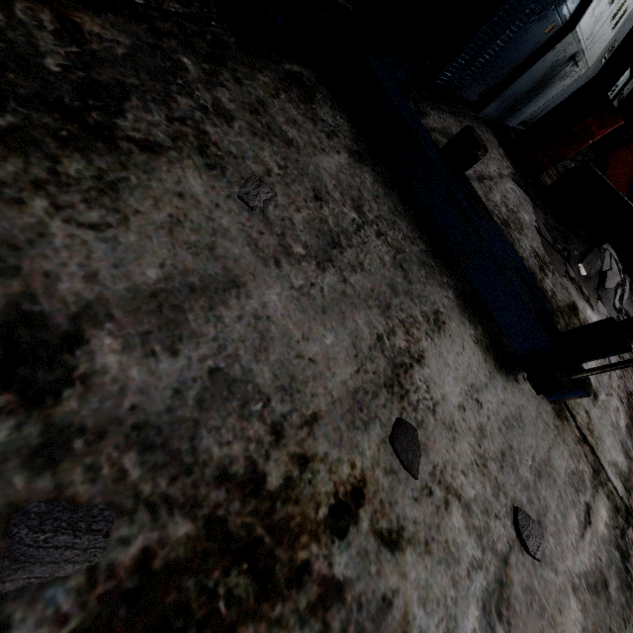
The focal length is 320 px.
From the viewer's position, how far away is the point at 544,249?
135 inches

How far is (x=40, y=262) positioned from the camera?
72cm

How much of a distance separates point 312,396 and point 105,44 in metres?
1.35

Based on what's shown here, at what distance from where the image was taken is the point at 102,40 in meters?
1.05

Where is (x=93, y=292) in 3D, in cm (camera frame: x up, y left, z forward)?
(6, 54, 76)

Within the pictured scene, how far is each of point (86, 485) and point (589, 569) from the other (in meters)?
2.28

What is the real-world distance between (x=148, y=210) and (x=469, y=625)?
1.66m

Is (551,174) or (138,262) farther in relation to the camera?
(551,174)

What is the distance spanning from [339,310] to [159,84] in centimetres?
104

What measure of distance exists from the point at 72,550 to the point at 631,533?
3.05 m

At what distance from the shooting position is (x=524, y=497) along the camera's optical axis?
1497 mm

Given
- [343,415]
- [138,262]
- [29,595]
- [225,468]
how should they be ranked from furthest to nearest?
[343,415], [138,262], [225,468], [29,595]

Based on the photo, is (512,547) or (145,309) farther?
(512,547)

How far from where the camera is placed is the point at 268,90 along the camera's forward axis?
59.4 inches

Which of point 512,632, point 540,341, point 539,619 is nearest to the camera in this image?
point 512,632

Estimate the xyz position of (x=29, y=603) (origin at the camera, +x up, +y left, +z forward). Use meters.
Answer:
(-0.49, 0.49, 0.53)

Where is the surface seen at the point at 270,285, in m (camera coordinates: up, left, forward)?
(0.11, 0.16, 1.08)

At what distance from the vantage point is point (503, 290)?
65.6 inches

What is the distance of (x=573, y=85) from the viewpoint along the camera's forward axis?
210 inches

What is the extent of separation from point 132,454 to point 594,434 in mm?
2983

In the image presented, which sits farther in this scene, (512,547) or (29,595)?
(512,547)

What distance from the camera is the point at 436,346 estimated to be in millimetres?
1536

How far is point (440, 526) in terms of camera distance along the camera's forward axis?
113 centimetres
